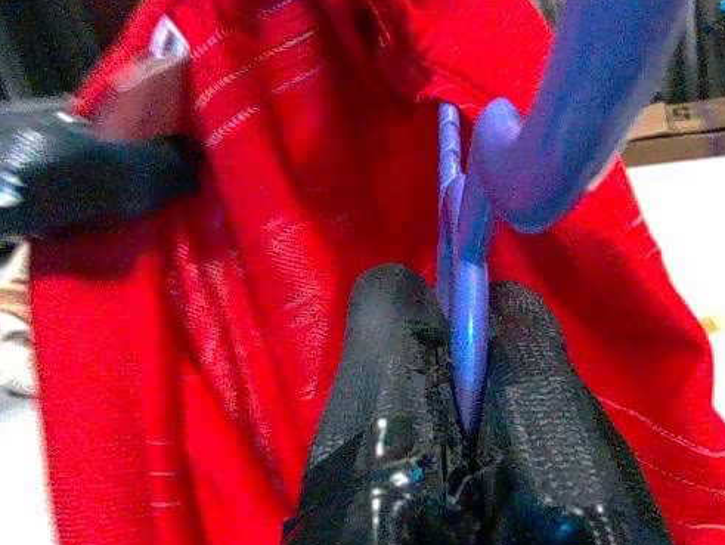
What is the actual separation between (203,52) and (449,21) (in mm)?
52

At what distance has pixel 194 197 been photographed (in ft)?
0.508

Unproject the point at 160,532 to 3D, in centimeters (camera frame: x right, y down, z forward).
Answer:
(-4.8, 6.2, 14.8)

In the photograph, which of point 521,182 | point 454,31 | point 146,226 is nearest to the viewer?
point 521,182

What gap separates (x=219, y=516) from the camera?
154 mm

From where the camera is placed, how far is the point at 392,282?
8.4cm

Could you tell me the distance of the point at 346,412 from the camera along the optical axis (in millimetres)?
63

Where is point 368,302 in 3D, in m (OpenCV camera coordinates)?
(0.001, 0.004, 0.080)

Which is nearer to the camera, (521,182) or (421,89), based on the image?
(521,182)

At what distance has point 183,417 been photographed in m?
0.157

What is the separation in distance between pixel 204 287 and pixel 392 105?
67mm

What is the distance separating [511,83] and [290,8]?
0.048 metres

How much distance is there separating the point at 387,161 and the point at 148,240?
6.5cm

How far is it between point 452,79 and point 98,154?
0.269 feet

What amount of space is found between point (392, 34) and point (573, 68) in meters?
0.089

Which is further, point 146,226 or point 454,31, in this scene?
point 146,226

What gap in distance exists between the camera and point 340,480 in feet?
0.187

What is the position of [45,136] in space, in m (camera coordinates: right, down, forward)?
(-0.072, -0.031, 0.141)

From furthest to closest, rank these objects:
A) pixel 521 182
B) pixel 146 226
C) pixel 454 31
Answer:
pixel 146 226 → pixel 454 31 → pixel 521 182

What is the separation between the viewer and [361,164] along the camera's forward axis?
0.137 m

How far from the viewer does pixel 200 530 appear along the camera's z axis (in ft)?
0.501

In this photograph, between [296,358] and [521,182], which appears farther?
[296,358]

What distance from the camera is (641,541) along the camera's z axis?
5.2cm
